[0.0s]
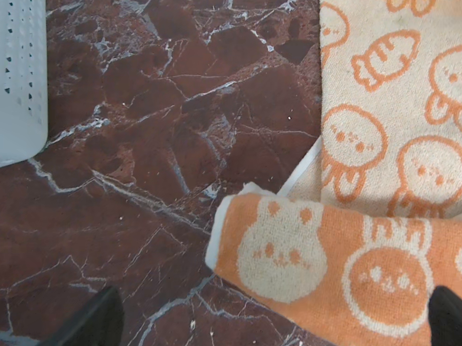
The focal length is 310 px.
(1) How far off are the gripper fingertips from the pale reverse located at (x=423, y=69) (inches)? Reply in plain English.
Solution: It's 8.3 inches.
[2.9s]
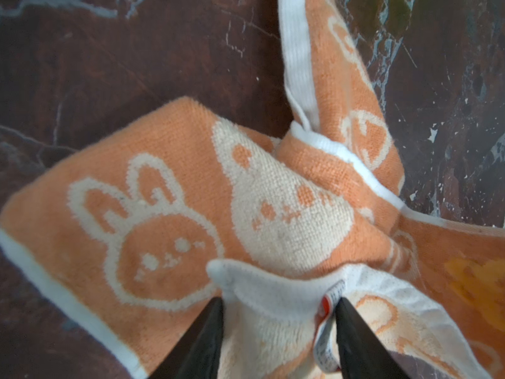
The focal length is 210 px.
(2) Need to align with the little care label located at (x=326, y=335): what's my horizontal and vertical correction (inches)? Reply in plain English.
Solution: Move 0.8 inches to the right and 0.0 inches down to align with the little care label located at (x=326, y=335).
